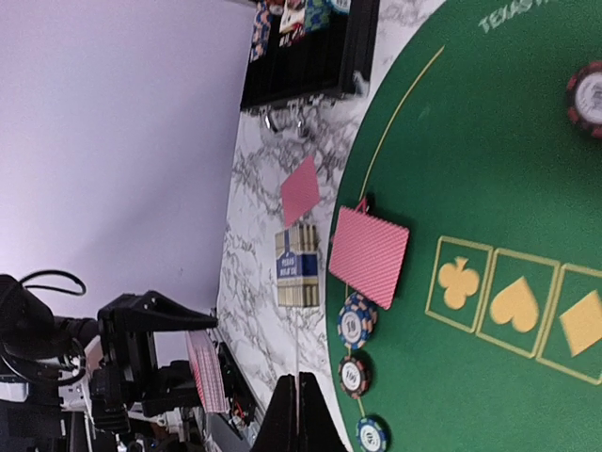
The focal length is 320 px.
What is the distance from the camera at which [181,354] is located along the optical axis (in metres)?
0.775

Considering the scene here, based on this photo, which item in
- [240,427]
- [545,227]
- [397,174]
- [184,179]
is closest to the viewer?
[545,227]

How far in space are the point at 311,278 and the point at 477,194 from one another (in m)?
0.204

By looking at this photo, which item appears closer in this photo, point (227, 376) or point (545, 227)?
point (545, 227)

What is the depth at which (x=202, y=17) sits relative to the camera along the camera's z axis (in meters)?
0.563

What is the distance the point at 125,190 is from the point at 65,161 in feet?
0.476

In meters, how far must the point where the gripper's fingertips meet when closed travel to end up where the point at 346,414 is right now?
0.239

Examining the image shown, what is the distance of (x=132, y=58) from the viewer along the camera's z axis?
533 mm

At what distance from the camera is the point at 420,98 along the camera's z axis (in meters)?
0.227

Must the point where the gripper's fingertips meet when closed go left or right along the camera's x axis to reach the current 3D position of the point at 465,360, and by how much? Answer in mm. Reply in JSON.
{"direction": "right", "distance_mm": 112}

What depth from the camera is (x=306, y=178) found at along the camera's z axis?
0.383 m

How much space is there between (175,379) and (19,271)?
56.6cm

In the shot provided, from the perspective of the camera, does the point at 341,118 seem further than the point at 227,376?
No

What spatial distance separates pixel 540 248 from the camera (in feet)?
0.473

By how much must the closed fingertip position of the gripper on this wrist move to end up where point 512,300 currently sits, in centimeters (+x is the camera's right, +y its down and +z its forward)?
(12.7, -0.7, 6.3)

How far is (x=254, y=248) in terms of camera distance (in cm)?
52.1

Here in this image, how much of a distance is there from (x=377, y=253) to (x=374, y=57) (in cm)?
18.4

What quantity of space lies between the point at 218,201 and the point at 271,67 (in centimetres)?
33.4

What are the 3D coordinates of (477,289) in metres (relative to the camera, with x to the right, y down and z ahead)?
(0.116, 0.042, 0.180)

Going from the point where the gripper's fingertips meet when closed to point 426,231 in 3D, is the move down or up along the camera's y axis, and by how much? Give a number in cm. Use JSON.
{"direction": "up", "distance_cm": 4.6}

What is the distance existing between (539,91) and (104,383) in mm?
335

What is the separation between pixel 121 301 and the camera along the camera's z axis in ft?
0.846

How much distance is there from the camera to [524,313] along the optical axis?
14.9 cm

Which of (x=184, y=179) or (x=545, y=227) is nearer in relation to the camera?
(x=545, y=227)

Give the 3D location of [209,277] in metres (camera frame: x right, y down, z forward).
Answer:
(-0.199, 0.127, 0.743)

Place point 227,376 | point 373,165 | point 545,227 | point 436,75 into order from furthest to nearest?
1. point 227,376
2. point 373,165
3. point 436,75
4. point 545,227

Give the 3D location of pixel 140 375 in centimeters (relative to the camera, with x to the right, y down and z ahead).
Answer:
(-13.8, 13.7, 24.9)
